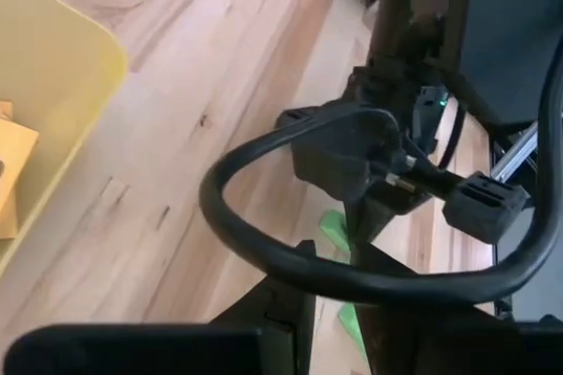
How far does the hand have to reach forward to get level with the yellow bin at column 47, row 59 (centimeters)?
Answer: Around 7.7 cm
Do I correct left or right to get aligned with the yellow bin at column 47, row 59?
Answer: Left
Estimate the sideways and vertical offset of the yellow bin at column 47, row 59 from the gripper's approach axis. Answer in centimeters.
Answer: Left by 13.5 cm and up by 6.0 cm
